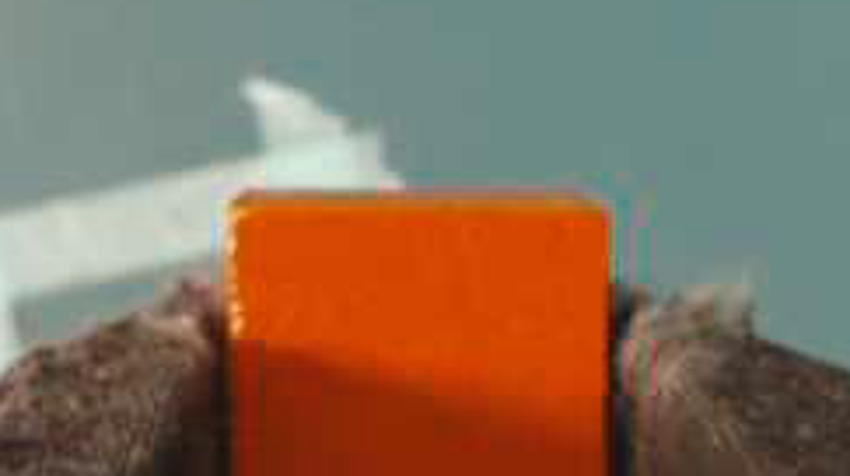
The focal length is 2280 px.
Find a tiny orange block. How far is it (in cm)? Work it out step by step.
Location: (418, 337)
Edges: (232, 383), (606, 383)
Apparent size = 606 - 232 = 374 px
Real size ~ 2.2 cm
Depth = focal length * real size / apparent size = 2280 * 2.2 / 374 = 13.4 cm
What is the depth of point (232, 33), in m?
0.276
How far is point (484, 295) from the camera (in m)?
0.135
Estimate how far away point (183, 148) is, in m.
0.277
